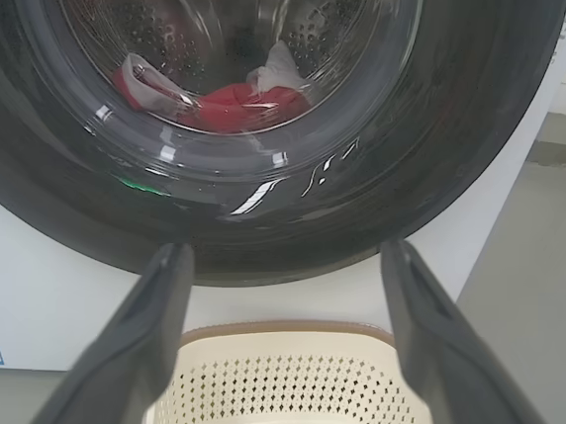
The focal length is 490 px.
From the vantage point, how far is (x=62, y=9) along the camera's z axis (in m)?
0.40

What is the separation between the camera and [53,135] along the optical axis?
0.40 metres

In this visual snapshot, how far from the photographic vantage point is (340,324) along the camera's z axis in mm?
578

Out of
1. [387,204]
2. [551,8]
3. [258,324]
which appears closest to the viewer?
[551,8]

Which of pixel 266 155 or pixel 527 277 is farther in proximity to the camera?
pixel 527 277

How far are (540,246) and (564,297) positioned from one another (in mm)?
149

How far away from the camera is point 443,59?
0.36 meters

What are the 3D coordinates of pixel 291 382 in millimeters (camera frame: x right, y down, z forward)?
(10, 210, 607)

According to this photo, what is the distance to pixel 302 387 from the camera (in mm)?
612

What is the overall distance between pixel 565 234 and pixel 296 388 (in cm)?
76.0

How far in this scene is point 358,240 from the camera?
446 millimetres

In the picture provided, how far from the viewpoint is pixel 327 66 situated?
47.1cm

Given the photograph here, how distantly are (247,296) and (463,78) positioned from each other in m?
0.33

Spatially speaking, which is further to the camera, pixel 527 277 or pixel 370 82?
pixel 527 277

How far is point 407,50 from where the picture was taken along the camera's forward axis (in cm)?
38.1

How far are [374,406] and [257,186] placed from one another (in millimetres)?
331

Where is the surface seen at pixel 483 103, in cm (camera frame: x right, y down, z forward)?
(15.7, -8.5, 37.2)

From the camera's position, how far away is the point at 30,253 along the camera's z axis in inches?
19.57

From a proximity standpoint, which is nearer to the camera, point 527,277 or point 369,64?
point 369,64

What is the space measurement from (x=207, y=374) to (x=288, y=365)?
9.6cm

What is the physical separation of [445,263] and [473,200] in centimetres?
8.6

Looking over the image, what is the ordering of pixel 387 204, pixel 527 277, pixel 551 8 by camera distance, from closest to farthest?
1. pixel 551 8
2. pixel 387 204
3. pixel 527 277

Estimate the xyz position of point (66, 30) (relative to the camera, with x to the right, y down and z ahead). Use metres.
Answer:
(-0.193, -0.162, 0.416)
